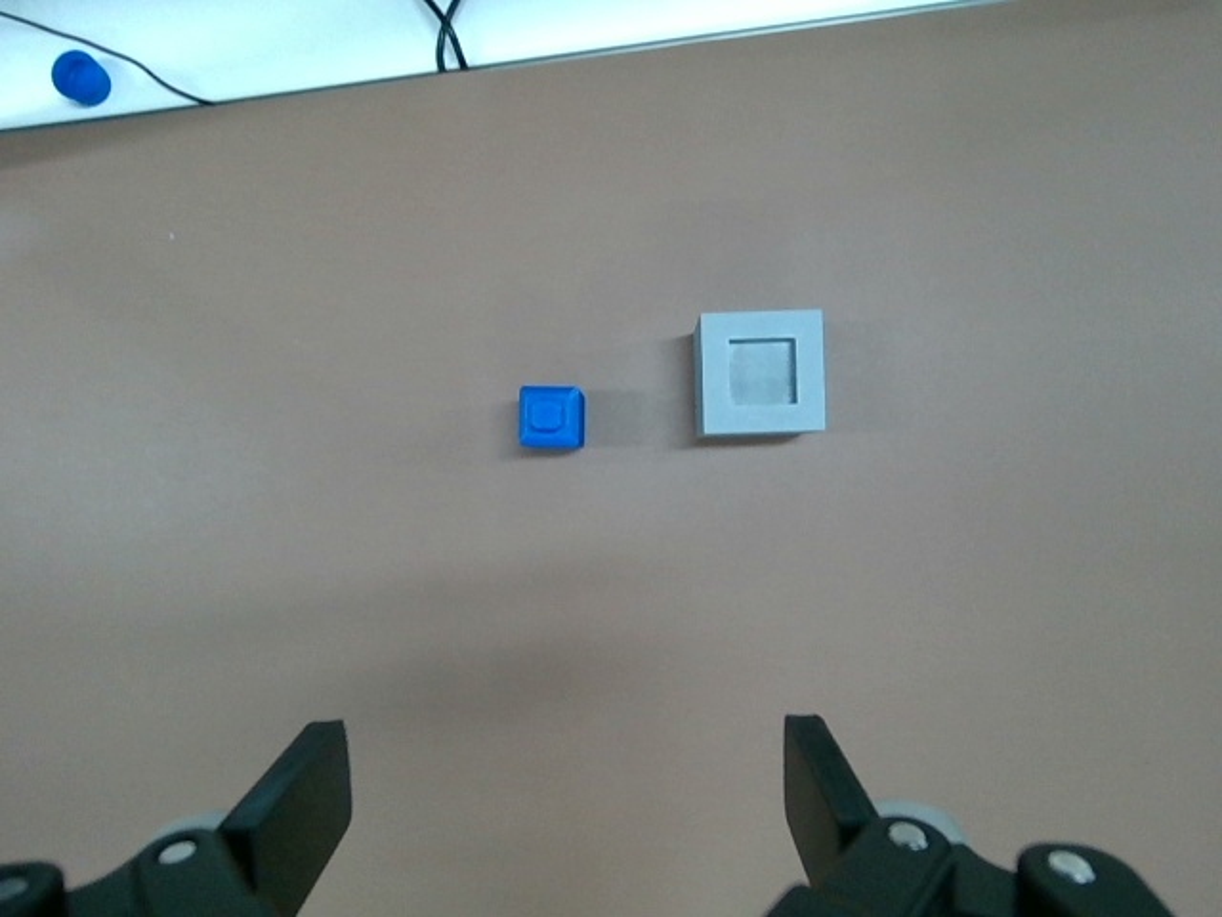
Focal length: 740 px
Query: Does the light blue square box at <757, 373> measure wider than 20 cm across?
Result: No
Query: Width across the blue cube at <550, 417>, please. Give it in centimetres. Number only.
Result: 4.8
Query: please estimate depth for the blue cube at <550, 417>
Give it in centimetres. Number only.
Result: 55.6
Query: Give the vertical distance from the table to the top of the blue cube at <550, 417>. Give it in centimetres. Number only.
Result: 7.8
